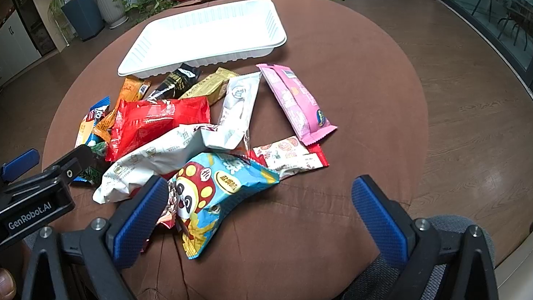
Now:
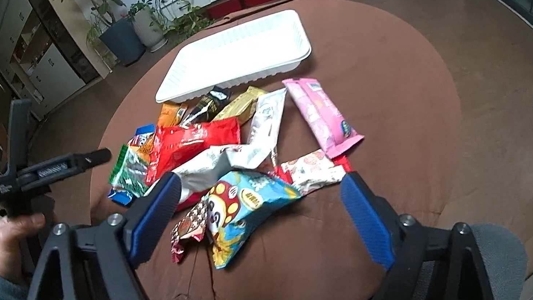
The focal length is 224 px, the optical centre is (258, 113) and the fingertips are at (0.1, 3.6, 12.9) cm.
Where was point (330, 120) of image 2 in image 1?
[306, 108]
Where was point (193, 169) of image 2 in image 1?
[162, 148]
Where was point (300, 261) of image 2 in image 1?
[277, 250]
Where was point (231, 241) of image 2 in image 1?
[205, 229]
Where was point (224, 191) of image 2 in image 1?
[195, 174]
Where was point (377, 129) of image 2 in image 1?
[348, 122]
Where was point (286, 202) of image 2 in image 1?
[264, 186]
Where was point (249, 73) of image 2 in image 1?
[219, 54]
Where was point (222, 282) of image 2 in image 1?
[194, 274]
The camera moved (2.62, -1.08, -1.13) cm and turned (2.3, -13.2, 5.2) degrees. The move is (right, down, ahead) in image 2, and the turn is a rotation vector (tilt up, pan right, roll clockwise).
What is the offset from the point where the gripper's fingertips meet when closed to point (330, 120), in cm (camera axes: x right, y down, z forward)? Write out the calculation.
In image 1: (306, 108)
Lens distortion: too large to triangulate
Depth by eye ≈ 22.2 cm
Right of the camera ≈ 7.5 cm
Down from the camera ≈ 0.8 cm
Offset = (right, down, depth) - fingertips = (7.5, 0.8, 22.2) - (0.1, 3.6, 12.9) = (7.4, -2.8, 9.3) cm
Between the fingers? no
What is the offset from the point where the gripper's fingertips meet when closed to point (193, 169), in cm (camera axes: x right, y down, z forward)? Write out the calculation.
In image 1: (162, 148)
Lens distortion: too large to triangulate
Depth by eye ≈ 21.2 cm
Right of the camera ≈ -6.5 cm
Down from the camera ≈ 5.7 cm
Offset = (right, down, depth) - fingertips = (-6.5, 5.7, 21.2) - (0.1, 3.6, 12.9) = (-6.6, 2.1, 8.3) cm
Between the fingers? no
